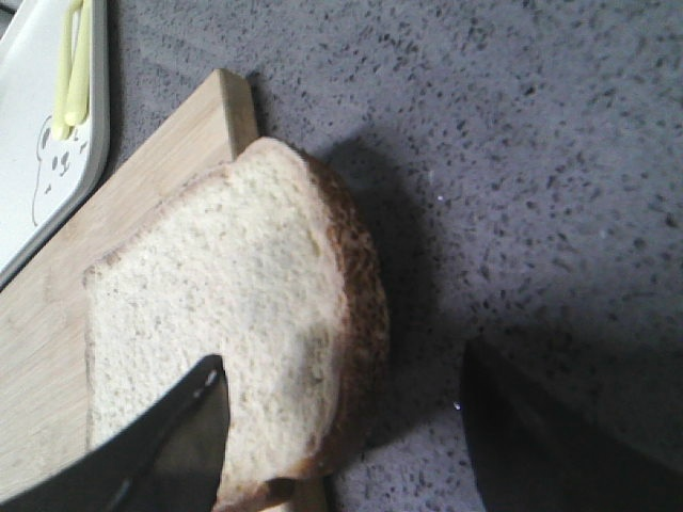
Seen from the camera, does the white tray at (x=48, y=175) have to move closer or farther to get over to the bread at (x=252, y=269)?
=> closer
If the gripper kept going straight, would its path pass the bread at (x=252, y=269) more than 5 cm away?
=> no
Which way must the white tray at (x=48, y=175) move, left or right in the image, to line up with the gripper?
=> right
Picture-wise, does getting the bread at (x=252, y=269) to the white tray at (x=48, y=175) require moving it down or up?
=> up
